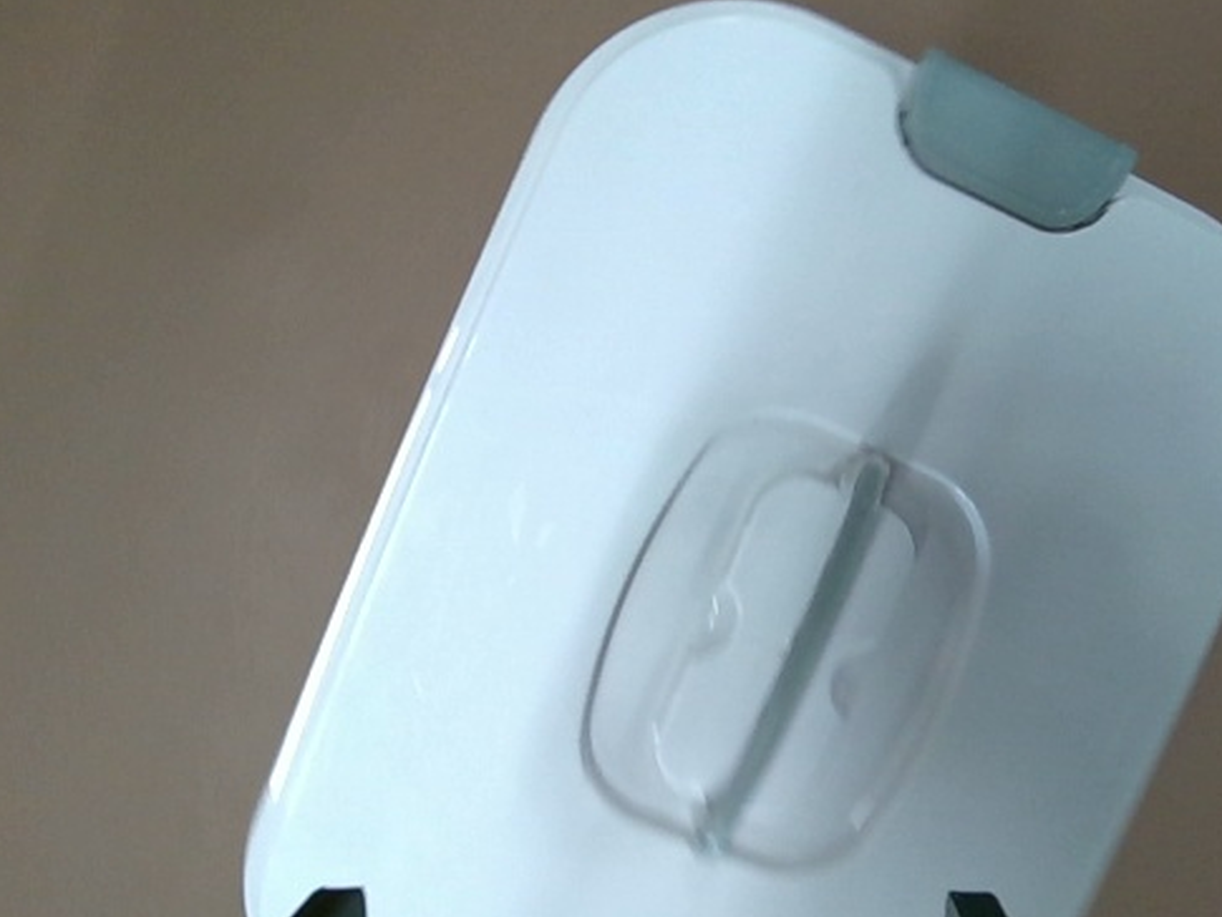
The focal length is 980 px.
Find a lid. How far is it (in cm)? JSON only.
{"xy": [827, 497], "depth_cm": 27.1}
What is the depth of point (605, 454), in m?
0.27
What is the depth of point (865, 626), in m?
0.28
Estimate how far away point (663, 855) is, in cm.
28.1
